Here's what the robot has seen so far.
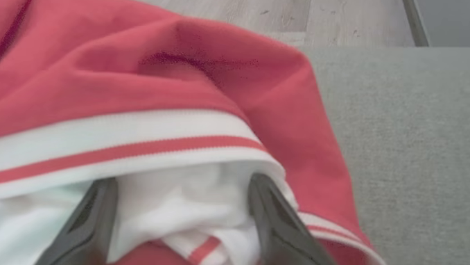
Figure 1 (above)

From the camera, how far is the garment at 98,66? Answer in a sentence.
That's 9.9 centimetres.
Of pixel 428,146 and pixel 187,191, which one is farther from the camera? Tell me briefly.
Probably pixel 428,146.
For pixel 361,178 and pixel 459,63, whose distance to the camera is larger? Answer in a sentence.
That's pixel 459,63.
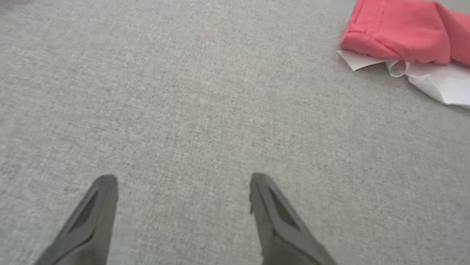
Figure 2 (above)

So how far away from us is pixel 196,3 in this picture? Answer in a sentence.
The depth is 26.5 centimetres.
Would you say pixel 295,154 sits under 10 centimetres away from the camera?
no
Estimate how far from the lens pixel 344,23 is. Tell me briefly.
Roughly 32.7 centimetres.
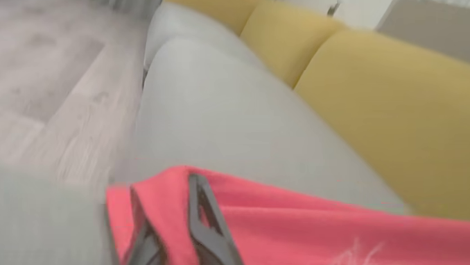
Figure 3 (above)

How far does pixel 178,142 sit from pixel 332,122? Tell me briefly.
Roughly 80.1 centimetres.
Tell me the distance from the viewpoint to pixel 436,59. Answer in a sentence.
The camera is 103.2 centimetres from pixel 436,59.
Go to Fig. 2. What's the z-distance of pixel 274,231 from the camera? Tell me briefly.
Maybe 8.4 centimetres.
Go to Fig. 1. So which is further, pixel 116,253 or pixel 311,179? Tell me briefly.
Probably pixel 311,179.
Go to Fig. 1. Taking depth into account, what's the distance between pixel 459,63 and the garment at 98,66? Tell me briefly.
Roughly 27.1 centimetres.
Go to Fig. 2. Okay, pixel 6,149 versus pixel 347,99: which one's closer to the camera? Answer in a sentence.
That's pixel 6,149.
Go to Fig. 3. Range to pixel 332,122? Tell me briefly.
124.0 centimetres, roughly.
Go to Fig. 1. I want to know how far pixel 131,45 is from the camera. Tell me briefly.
Estimated at 10.3 centimetres.
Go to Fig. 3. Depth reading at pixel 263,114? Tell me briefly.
79.6 centimetres, roughly.
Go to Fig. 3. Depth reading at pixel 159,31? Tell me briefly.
168.1 centimetres, roughly.
